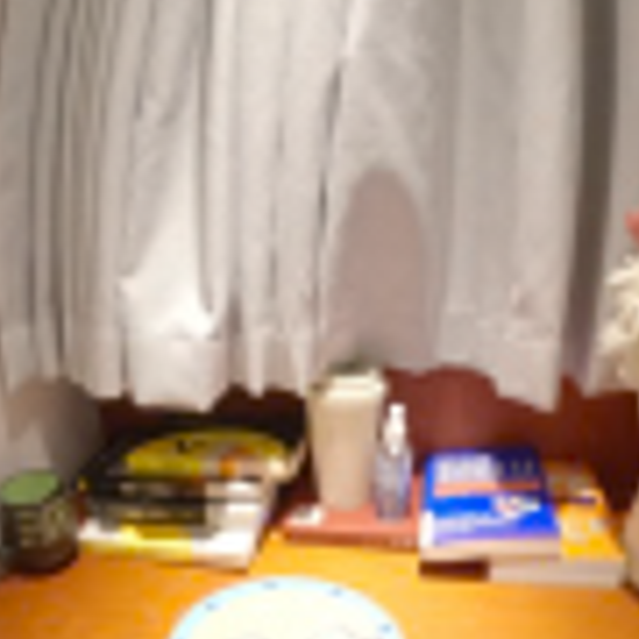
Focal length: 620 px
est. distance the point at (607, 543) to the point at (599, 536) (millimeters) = 14
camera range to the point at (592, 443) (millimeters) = 748
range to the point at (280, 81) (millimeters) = 550
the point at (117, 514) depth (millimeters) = 677
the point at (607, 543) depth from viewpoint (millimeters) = 578
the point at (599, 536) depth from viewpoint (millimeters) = 591
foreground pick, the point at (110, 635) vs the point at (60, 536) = point at (110, 635)
